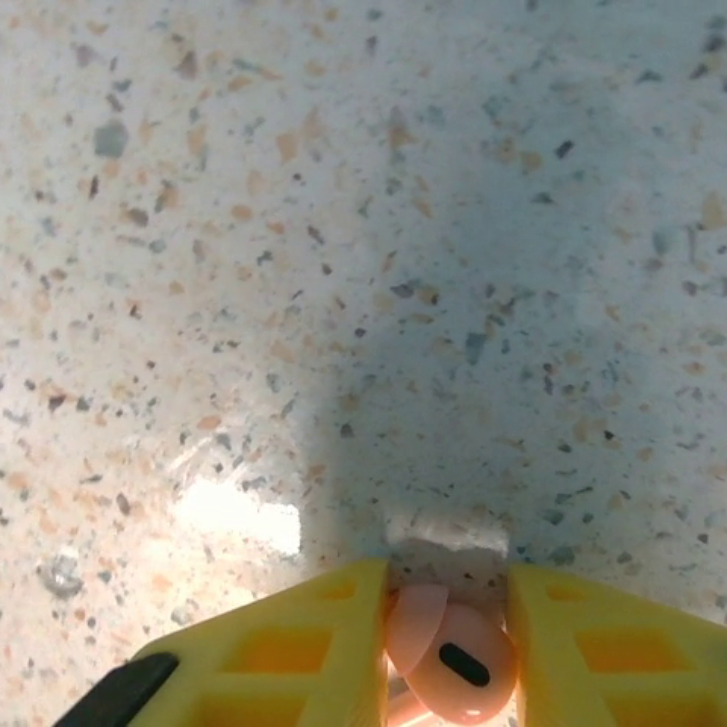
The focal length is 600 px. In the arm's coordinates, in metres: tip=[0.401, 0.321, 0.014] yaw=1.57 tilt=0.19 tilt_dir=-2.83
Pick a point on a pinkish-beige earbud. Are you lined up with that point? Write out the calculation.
Pinkish-beige earbud: at (455, 658)
Where the gripper would land: (450, 589)
Error right in the image ≈ 0.001 m
Error up in the image ≈ -0.003 m
Image right, in the arm's axes = (cos(yaw), sin(yaw)) = (cos(1.57), sin(1.57)) = (0.001, 1.000)
Image up, in the arm's axes = (-sin(yaw), cos(yaw)) = (-1.000, 0.001)
Move = error right × image right + error up × image up = 0.001 × (0.001, 1.000) + (-0.003) × (-1.000, 0.001) = (0.003, 0.001) m
Target = tip + move = (0.401, 0.321) + (0.003, 0.001) = (0.404, 0.322) m
Length of the move = √(0.003² + 0.001²) = 0.003 m
Lined up (within 0.02 m)? 0.003 < 0.02, so yes
